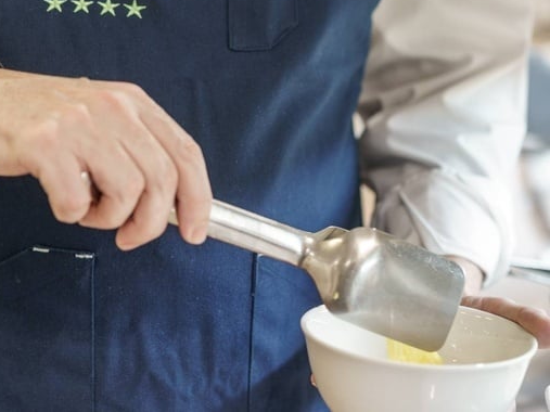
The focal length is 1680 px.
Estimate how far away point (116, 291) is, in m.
1.130
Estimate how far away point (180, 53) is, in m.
1.137
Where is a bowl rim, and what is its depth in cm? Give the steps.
Location: (424, 365)
Edges: (307, 339), (533, 355)
Apparent size = sqrt((533 - 307)^2 + (355 - 339)^2) = 227 px
Physical size: about 13.3 cm
Depth = focal length * physical size / apparent size = 1680 * 13.3 / 227 = 98.4 cm
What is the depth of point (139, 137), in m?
0.906
